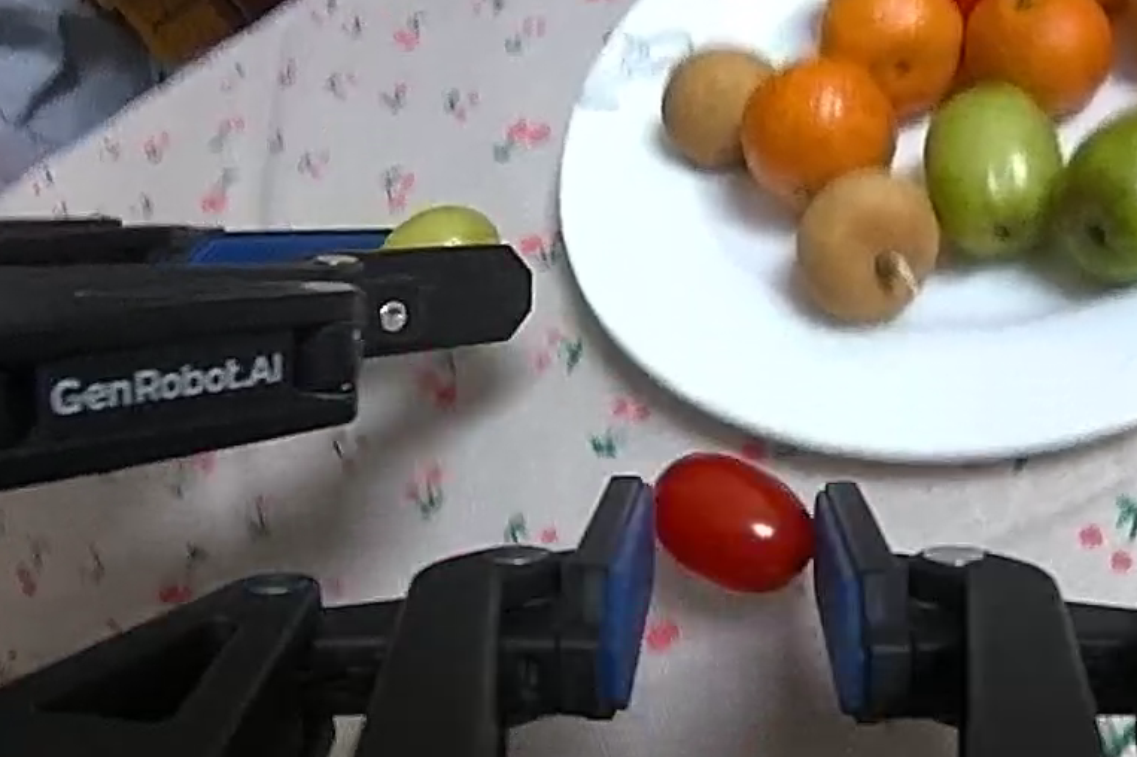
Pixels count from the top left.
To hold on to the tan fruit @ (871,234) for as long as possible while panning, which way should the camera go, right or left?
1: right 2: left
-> 1: right
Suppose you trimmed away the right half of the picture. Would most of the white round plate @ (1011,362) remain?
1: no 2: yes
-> 1: no
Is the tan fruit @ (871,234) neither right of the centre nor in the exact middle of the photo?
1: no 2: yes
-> 1: no
